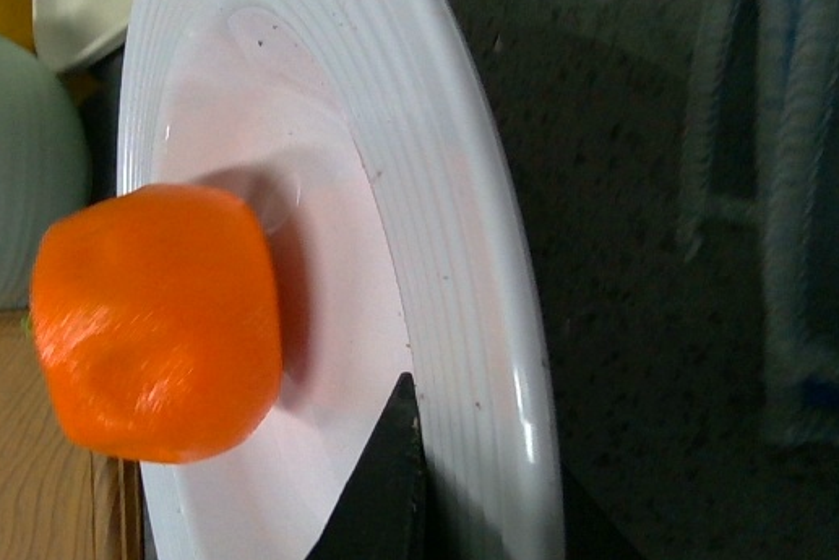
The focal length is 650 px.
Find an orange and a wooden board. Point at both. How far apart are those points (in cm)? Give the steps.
Orange: at (153, 301), depth ≈ 14.5 cm
Wooden board: at (30, 520), depth ≈ 31.5 cm
Difference in the image plane ≈ 17.2 cm
Depth difference = 31.5 - 14.5 = 17.0 cm
Distance = √(difference in the image plane² + depth difference²) = √(17.2² + 17.0²) = 24.2 cm
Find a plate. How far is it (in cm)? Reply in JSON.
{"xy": [239, 107], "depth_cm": 17.8}
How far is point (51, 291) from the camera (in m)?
0.148
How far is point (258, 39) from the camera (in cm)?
14.9
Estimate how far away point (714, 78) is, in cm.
11.8
